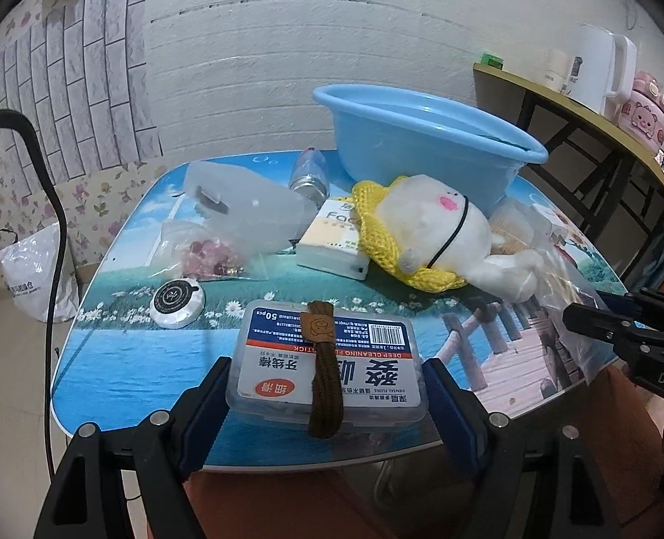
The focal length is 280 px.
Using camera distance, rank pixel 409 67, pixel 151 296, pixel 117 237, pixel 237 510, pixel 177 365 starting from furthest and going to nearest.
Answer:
pixel 409 67
pixel 117 237
pixel 151 296
pixel 177 365
pixel 237 510

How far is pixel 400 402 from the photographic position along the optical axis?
9.5 cm

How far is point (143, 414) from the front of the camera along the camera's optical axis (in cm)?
10.8

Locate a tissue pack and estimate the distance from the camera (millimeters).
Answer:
(335, 236), 180 millimeters

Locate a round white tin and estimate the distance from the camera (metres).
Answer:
(175, 301), 0.153 metres

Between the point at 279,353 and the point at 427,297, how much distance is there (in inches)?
4.52

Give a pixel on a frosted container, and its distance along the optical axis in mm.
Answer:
(244, 205), 174 mm

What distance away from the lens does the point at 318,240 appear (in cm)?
17.8

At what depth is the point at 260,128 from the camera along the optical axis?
0.656m

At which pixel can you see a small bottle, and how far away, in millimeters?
[309, 174], 229 millimeters

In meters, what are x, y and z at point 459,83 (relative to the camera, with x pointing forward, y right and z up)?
(0.629, 0.375, 0.553)

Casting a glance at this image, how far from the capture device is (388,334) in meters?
0.119

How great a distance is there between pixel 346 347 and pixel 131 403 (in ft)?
0.403

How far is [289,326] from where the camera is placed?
0.111 m

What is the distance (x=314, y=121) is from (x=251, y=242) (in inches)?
24.43

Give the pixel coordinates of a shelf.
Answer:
(599, 118)

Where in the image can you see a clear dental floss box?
[280, 365]

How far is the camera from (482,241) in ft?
0.489

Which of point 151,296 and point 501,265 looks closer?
point 501,265

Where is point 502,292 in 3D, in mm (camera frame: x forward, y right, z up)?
(134, 94, -11)

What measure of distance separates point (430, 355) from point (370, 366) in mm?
58

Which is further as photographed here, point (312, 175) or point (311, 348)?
point (312, 175)

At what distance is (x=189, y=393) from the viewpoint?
77mm
